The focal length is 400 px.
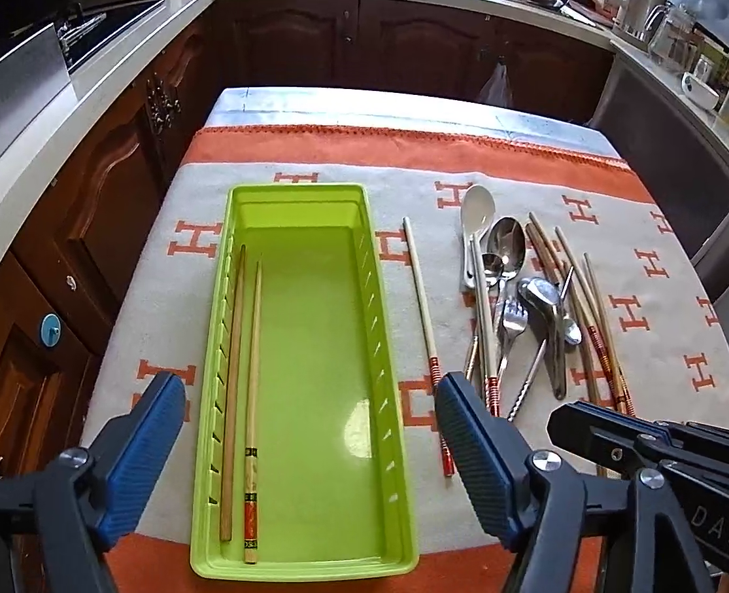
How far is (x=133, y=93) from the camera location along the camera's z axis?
0.46 metres

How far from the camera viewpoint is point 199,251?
33.6cm

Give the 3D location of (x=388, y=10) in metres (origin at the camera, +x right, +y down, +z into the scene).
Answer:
(0.082, -0.678, 0.789)

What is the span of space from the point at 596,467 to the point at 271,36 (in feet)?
3.40

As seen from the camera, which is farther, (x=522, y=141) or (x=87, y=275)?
(x=522, y=141)

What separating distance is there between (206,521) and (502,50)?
3.682 ft

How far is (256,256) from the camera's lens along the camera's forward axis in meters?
0.34

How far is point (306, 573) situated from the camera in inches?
6.96

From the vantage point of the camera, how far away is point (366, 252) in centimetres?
31.8

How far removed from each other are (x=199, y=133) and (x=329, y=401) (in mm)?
375

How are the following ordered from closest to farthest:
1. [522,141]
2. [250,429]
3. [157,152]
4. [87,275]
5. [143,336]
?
[250,429] → [143,336] → [87,275] → [522,141] → [157,152]

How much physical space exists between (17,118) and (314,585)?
1.644 feet

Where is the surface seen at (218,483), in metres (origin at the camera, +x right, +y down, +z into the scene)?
(-0.086, 0.117, 0.217)

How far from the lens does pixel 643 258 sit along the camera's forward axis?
1.355ft

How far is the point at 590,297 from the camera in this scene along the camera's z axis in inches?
14.08

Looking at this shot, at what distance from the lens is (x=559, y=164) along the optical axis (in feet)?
1.64

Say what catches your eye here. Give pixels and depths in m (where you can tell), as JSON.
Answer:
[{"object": "tray", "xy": [391, 419], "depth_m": 0.234}, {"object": "orange-and-grey H-patterned cloth", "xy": [666, 249]}]

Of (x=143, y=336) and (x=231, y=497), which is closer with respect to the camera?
(x=231, y=497)
